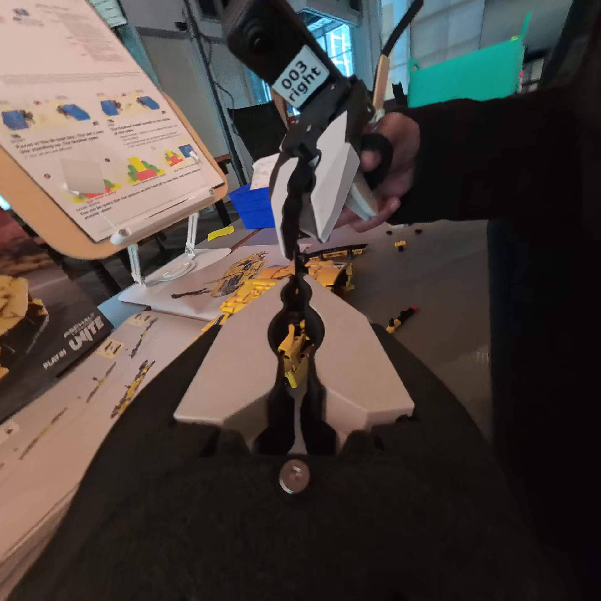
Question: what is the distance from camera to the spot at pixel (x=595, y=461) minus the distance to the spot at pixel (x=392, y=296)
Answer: approx. -18.3 centimeters

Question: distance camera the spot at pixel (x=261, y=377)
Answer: approx. 7.4 centimeters

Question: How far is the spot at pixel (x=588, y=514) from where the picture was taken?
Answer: approx. 12.0 centimeters

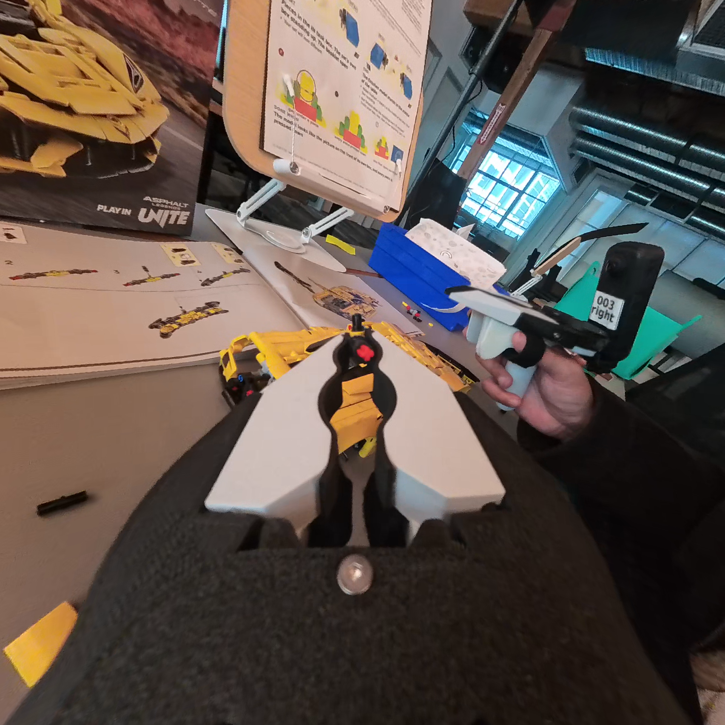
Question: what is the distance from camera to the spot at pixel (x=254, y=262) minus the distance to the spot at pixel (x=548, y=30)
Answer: approx. -291.7 centimeters

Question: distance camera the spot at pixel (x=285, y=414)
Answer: approx. 8.7 centimeters

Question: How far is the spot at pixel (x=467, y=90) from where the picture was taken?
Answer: approx. 70.8 centimeters

